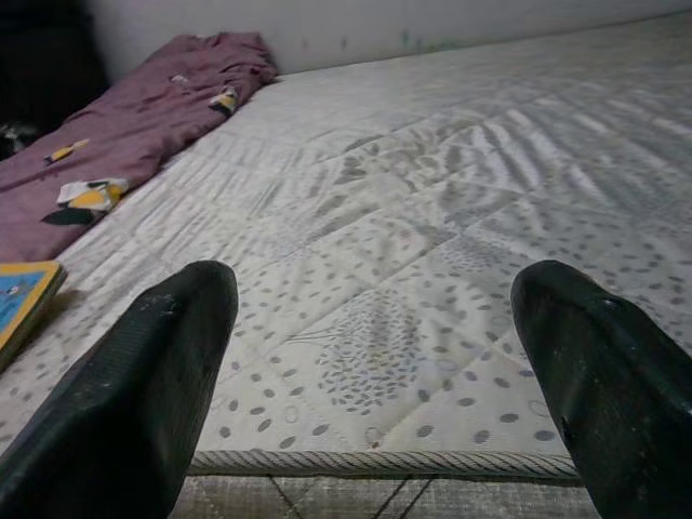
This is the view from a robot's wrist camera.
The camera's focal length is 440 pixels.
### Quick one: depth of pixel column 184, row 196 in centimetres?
Roughly 57.1cm

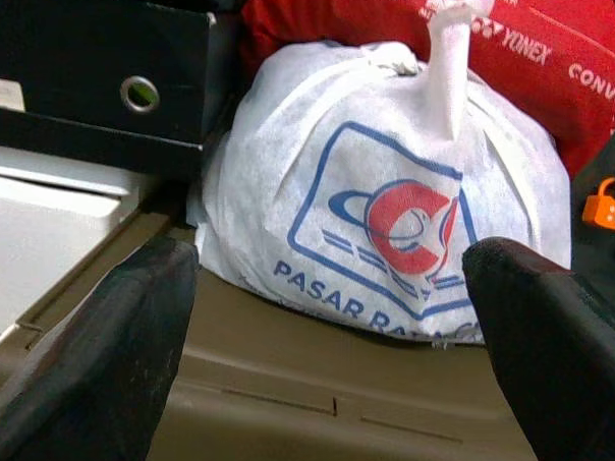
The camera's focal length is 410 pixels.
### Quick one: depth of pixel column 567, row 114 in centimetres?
Roughly 34.7cm

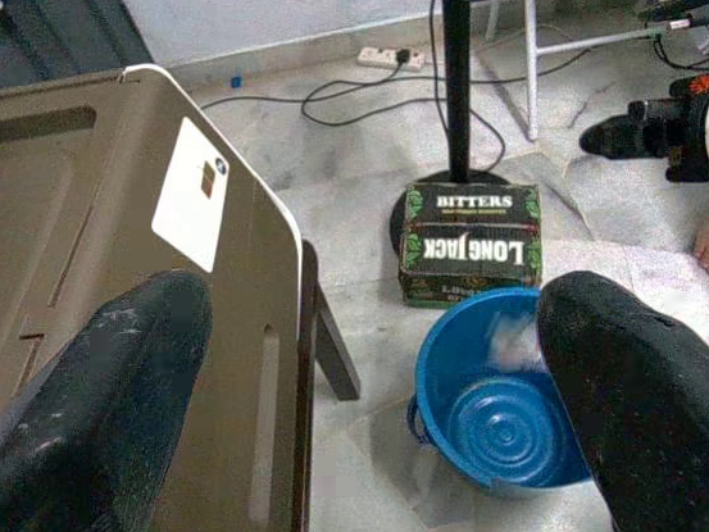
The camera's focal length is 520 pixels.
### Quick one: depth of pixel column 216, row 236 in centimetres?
Roughly 32.4cm

